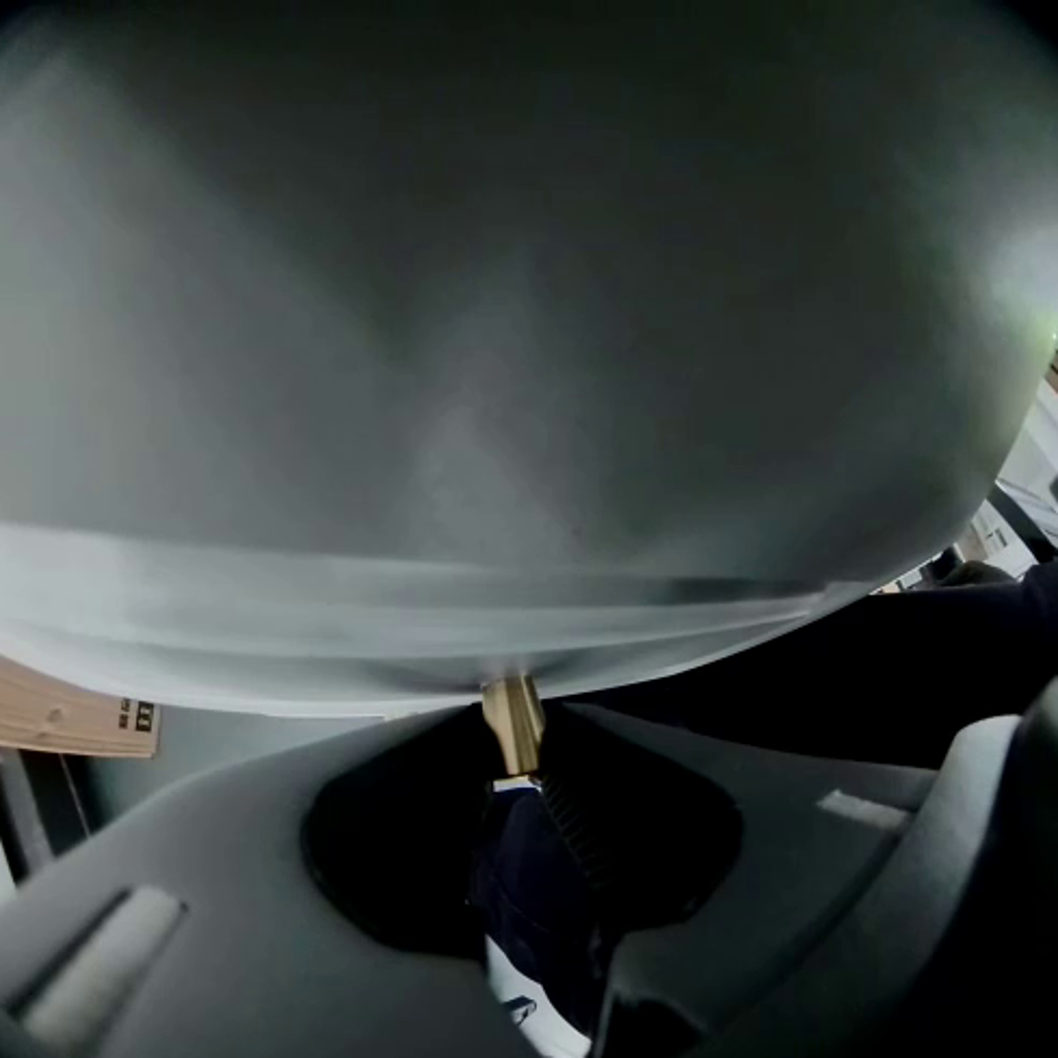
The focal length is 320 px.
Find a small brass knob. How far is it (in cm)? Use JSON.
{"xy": [513, 715], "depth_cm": 9.4}
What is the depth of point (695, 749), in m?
0.060
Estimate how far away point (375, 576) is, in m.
0.061
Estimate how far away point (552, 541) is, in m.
0.065
